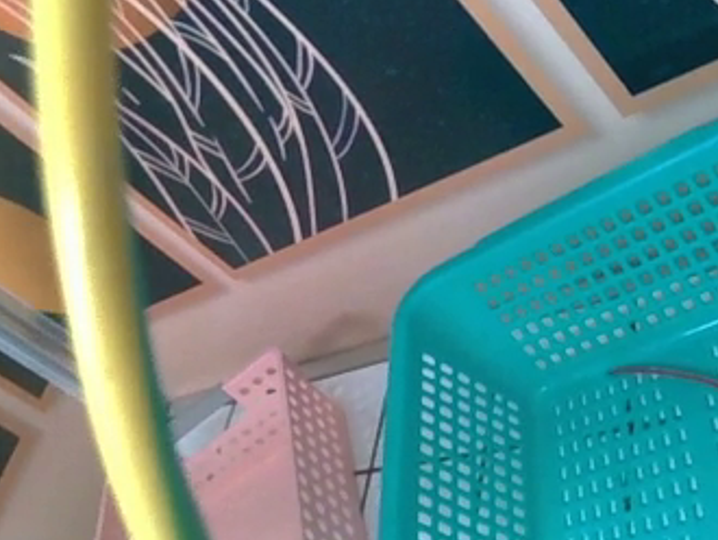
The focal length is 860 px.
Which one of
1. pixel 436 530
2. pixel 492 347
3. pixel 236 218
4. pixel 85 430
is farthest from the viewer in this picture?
pixel 85 430

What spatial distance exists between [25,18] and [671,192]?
1.342ft

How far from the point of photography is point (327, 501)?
0.569 metres

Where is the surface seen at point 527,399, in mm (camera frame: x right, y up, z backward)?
(106, -82, -555)

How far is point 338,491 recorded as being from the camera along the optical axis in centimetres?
59.3

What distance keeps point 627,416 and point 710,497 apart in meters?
0.072

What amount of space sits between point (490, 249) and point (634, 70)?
0.408 feet

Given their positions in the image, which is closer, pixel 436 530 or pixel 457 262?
pixel 436 530

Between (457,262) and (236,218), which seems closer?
(457,262)

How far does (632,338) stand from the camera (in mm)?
527

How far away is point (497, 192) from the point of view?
57.8 centimetres

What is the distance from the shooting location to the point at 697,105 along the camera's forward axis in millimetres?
492

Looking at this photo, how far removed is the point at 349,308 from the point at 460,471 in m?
0.252

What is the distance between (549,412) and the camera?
548mm

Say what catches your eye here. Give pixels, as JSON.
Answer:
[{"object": "yellow-green cable", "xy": [88, 188]}]

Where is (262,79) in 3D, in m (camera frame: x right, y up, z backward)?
(-0.062, 0.121, -0.545)

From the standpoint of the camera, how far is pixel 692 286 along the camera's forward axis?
0.500 metres

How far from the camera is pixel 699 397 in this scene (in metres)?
0.487
